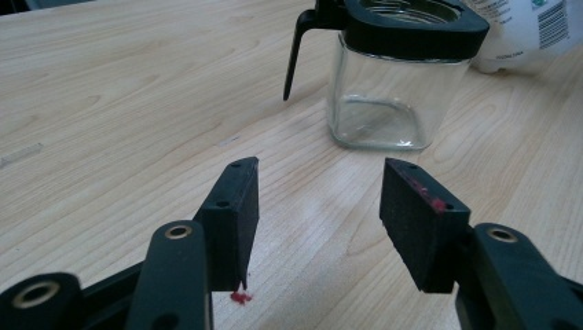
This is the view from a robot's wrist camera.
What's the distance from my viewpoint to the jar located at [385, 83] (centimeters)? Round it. 17 cm
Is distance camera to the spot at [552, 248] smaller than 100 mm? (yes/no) No
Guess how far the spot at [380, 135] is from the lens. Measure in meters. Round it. 0.19 m
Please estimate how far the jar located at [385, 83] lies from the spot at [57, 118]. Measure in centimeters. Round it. 22 cm
